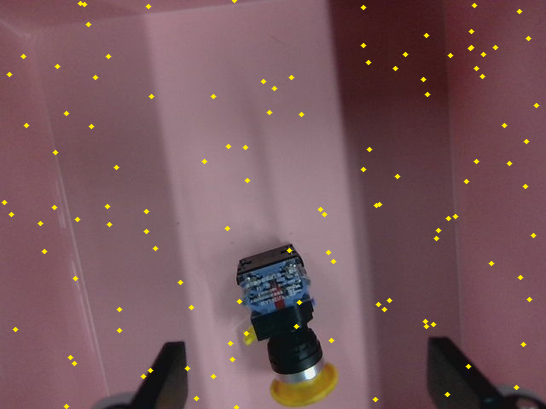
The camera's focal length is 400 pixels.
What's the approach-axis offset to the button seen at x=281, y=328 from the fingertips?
Roughly 44mm.
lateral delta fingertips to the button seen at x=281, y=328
9mm to the left to line up with the button seen at x=281, y=328.
